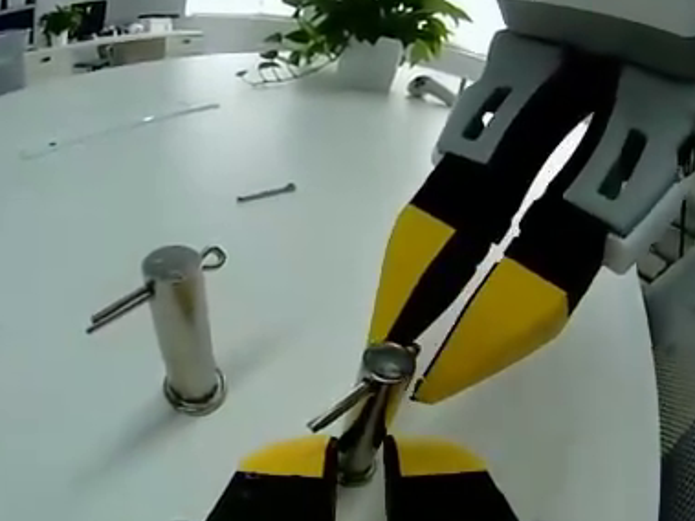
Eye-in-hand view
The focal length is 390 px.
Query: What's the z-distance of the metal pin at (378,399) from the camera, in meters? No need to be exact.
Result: 0.10 meters
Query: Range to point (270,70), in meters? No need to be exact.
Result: 0.83 meters
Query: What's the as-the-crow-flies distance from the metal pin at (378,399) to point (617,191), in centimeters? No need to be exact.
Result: 9 centimeters
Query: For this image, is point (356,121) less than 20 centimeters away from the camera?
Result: no
